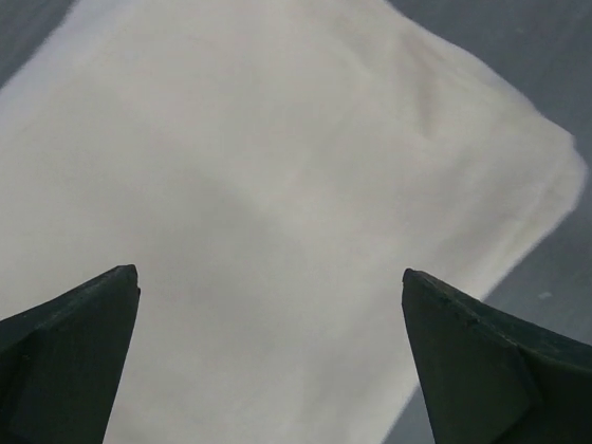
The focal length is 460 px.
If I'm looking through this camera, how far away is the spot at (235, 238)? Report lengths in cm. 29.2 cm
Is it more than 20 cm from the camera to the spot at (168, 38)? Yes
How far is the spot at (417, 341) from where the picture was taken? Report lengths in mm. 134 mm
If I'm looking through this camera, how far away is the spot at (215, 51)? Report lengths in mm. 299 mm
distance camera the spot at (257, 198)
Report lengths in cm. 29.8 cm
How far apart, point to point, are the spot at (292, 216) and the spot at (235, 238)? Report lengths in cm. 4.0 cm
